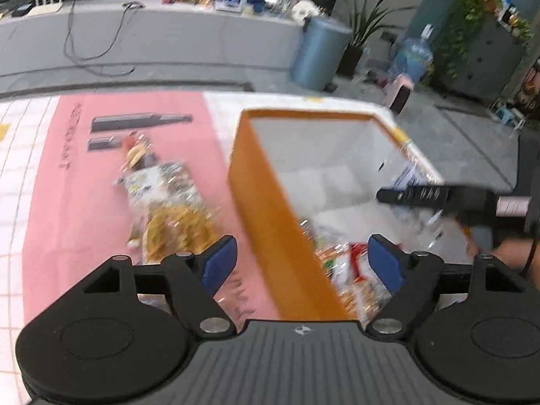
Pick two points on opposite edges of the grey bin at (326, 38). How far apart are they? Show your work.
Actual size ~ 23.2 cm
Edges: (300, 44), (339, 62)
Apparent size = sqrt((339 - 300)**2 + (62 - 44)**2) = 43 px
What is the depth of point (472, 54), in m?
2.196
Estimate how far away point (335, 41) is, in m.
1.427
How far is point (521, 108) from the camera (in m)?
3.724
